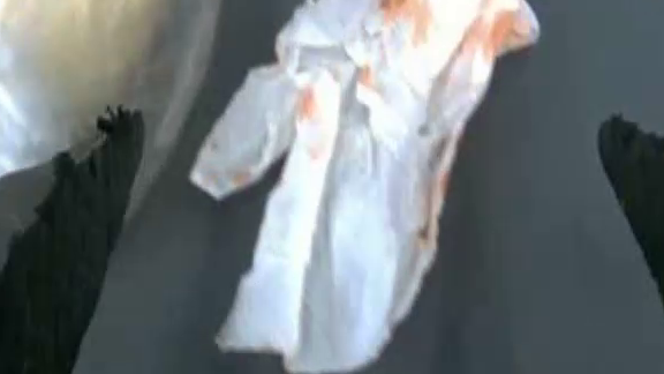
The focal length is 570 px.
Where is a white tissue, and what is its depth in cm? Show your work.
Location: (376, 83)
Opposite edges: (241, 88), (447, 185)
Apparent size = √((447 - 241)² + (185 - 88)²) = 228 px
Real size ≈ 6.3 cm
Distance from the camera = focal length · real size / apparent size = 570 · 6.3 / 228 = 15.8 cm
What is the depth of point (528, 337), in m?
0.16
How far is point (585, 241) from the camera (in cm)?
17.5
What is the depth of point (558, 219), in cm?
17.7
